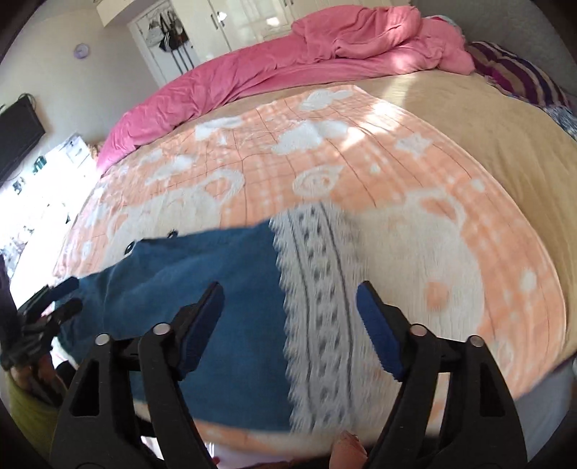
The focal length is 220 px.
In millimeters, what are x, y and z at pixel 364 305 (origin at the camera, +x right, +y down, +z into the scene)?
(37, 37, 100)

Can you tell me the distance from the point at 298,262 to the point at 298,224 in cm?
3.9

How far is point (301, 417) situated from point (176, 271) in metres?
0.20

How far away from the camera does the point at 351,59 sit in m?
0.53

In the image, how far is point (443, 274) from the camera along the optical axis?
6.07 inches

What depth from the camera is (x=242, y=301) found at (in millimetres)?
192

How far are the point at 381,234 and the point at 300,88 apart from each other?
2.006ft

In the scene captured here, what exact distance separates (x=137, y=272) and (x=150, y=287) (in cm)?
4.8

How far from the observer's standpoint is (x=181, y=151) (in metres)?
0.51

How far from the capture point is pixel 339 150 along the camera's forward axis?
310 millimetres

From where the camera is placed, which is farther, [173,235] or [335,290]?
[173,235]

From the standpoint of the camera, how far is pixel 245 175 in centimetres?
34.1

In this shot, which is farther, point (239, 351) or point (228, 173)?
point (228, 173)

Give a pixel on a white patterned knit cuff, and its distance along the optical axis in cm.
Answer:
[317, 296], 17.1 cm

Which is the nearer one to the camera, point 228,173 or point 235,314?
point 235,314

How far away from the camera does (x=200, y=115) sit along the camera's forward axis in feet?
2.42

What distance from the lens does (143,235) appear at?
33.8 centimetres

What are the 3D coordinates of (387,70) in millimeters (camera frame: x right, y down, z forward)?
(323, -515, 531)
